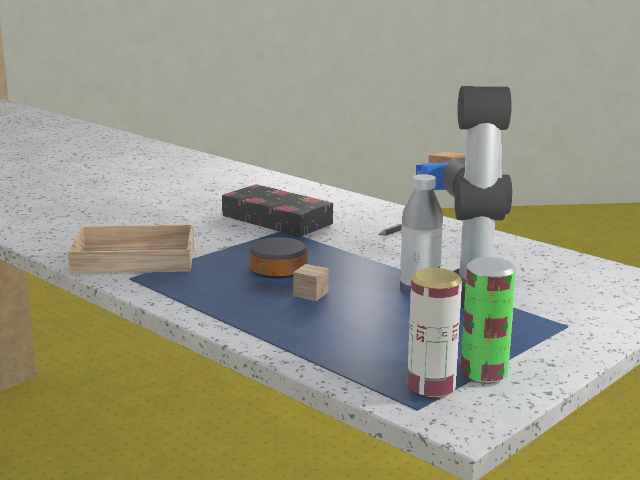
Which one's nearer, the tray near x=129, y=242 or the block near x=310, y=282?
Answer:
block
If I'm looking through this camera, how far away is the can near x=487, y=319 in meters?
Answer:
1.04
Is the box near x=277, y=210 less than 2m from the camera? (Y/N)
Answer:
Y
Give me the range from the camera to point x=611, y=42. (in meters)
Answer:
4.32
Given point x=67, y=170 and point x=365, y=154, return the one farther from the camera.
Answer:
point x=365, y=154
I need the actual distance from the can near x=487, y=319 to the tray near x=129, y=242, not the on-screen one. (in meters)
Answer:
0.66
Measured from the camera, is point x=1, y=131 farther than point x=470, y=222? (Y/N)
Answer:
Y
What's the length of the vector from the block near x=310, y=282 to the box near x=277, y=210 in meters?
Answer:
0.29
